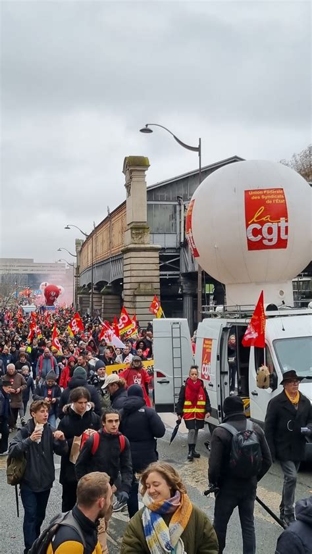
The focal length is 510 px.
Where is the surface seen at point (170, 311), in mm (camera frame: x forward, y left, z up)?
(45594, -1312, -3061)

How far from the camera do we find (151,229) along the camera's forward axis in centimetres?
3491

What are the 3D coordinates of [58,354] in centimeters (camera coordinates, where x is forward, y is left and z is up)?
(1644, 310, -247)

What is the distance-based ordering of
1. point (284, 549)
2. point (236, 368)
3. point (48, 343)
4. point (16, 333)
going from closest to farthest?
point (284, 549) → point (236, 368) → point (48, 343) → point (16, 333)

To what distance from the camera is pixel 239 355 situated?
10.1m

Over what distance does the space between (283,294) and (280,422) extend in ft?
20.7

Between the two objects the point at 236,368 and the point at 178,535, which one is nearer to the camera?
the point at 178,535

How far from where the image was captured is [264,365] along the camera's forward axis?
27.1 feet

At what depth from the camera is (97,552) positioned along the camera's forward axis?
310cm

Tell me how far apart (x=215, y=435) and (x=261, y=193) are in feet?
24.6

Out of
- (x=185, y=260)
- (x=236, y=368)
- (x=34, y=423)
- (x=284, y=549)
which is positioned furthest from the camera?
(x=185, y=260)

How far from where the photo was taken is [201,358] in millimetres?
10172

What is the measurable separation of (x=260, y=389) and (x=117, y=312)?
36.2m

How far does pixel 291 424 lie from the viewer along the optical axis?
5.81 metres

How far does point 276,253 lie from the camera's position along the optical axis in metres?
11.3

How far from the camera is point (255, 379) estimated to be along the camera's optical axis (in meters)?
8.33

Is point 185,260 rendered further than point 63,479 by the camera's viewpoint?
Yes

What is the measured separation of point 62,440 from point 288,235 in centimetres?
765

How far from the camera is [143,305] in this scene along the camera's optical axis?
96.9 feet

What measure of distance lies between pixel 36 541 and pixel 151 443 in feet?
9.94

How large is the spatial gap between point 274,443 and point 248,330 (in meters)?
2.79

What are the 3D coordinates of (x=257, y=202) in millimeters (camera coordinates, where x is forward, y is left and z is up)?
(11141, -2201, 1617)

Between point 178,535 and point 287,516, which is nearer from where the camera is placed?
point 178,535
